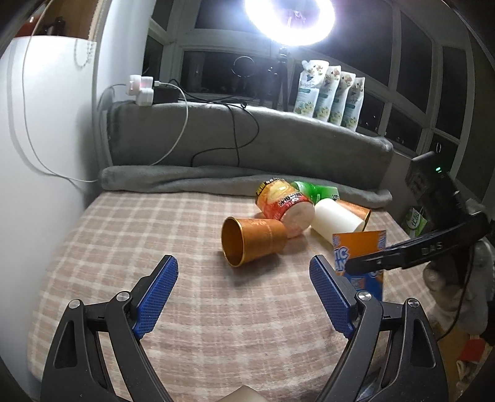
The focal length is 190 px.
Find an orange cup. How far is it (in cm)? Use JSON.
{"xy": [246, 239], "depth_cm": 24.0}
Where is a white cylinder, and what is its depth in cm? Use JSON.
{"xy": [332, 218], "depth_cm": 31.4}
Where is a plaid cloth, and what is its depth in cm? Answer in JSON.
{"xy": [255, 325], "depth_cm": 19.5}
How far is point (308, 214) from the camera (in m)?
0.322
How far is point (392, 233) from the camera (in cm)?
39.2
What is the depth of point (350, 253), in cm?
17.4
